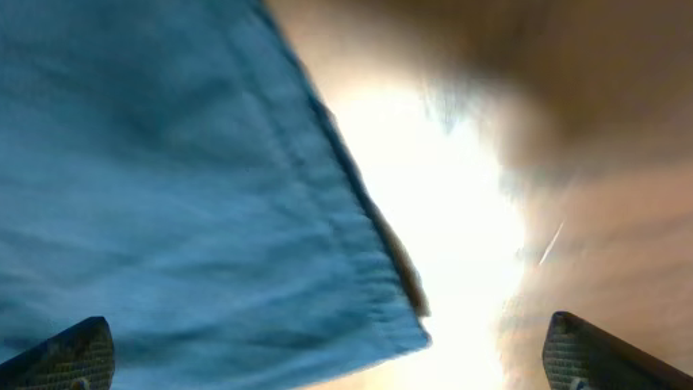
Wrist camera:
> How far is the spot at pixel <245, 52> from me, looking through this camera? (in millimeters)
118 millimeters.
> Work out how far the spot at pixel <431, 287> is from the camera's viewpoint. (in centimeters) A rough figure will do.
15 centimeters.
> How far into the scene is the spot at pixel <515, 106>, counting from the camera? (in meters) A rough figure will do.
0.12 meters.
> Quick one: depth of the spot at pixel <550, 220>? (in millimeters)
131 millimeters.
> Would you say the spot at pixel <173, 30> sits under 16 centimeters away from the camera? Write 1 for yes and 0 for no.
1
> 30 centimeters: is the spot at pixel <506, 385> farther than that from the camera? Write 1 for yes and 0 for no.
0
